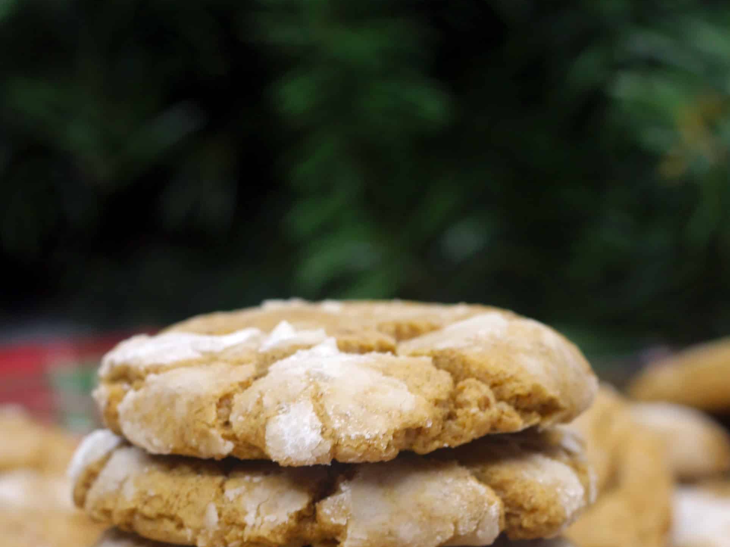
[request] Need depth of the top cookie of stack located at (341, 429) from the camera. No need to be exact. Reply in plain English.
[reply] It's roughly 251 mm from the lens.
